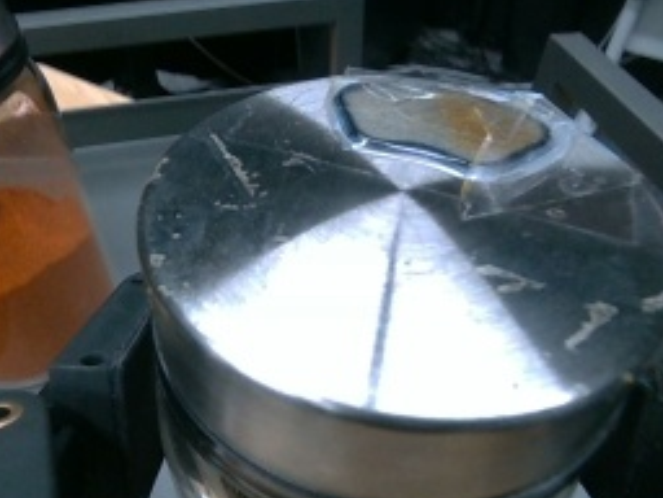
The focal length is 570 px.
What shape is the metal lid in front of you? Round, like a disc.
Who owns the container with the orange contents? Can't tell from the photo.
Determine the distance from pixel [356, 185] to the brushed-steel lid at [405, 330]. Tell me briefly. Approximately 0.021 metres.
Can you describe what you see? A scratched, shiny metal lid with a taped-on patch on top sits on a jar between dark gripper parts, with a clear container of orange contents to the left.
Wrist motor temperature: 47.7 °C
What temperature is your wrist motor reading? 47.7 °C
